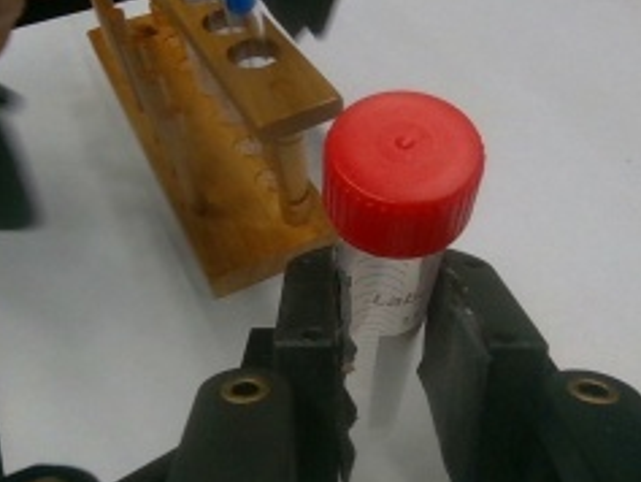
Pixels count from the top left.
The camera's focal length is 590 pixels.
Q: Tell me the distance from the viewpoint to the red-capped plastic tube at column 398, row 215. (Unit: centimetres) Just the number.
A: 6.1
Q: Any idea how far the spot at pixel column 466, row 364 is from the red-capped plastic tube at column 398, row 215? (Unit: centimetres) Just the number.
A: 2.6
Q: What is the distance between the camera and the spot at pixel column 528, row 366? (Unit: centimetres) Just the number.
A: 7.0
